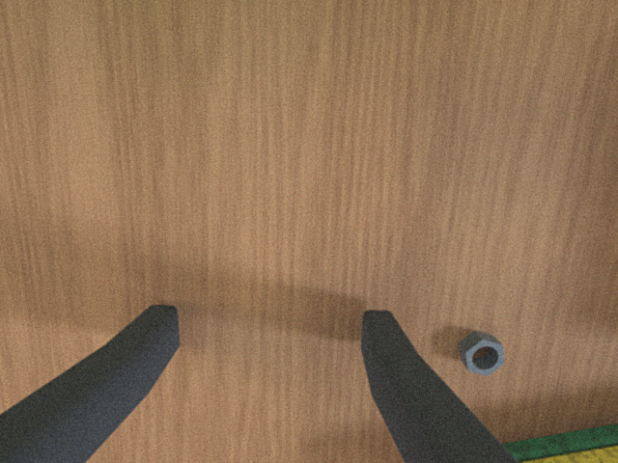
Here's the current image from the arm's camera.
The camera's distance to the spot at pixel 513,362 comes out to 10.4 centimetres.
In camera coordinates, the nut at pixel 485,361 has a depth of 10.2 centimetres.
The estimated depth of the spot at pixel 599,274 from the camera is 9.8 centimetres.
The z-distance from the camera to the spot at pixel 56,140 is 8.8 centimetres.
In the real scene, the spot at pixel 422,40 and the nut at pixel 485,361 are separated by 8.3 centimetres, point to point.
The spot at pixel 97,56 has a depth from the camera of 8.4 centimetres.
